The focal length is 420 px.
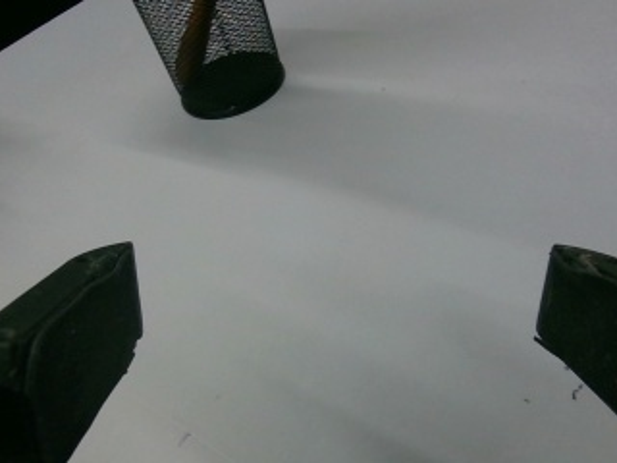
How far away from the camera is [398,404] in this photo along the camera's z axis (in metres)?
0.15

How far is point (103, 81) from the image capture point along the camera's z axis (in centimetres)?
38.2

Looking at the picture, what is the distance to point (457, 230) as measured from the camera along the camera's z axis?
0.633ft

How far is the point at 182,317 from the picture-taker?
0.20 meters

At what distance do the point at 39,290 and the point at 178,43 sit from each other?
0.763 ft

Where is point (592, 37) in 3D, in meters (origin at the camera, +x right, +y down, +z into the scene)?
(0.176, -0.120, 0.260)

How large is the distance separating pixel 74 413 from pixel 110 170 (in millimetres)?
253

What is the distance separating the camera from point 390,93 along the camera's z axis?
0.27m

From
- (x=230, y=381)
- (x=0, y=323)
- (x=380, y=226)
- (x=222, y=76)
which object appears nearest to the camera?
(x=0, y=323)

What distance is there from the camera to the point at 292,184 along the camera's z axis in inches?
9.33

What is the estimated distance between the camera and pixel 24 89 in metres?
0.41

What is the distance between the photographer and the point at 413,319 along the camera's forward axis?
0.17 metres

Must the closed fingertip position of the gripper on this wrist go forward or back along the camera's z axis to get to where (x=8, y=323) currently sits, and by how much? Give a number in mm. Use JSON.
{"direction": "back", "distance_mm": 53}

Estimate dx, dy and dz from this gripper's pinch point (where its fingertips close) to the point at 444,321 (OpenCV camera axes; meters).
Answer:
(0.047, 0.029, 0.054)

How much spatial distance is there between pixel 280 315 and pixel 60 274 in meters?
0.12

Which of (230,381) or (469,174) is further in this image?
(469,174)

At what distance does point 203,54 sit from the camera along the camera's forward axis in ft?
0.86

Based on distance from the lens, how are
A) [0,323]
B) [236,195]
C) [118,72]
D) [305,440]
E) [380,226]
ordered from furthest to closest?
1. [118,72]
2. [236,195]
3. [380,226]
4. [305,440]
5. [0,323]

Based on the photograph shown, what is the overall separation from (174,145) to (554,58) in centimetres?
24.9

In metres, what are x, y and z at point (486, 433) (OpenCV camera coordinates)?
(0.059, 0.067, 0.139)

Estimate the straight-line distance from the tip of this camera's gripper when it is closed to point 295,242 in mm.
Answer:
98

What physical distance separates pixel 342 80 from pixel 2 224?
9.88 inches

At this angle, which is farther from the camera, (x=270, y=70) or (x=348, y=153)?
(x=270, y=70)

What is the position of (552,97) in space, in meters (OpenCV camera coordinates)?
(0.136, -0.075, 0.235)

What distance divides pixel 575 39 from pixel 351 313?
0.23 m

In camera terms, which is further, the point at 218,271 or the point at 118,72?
the point at 118,72

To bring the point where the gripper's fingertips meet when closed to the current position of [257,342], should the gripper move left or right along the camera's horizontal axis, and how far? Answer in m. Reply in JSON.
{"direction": "left", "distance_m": 0.028}
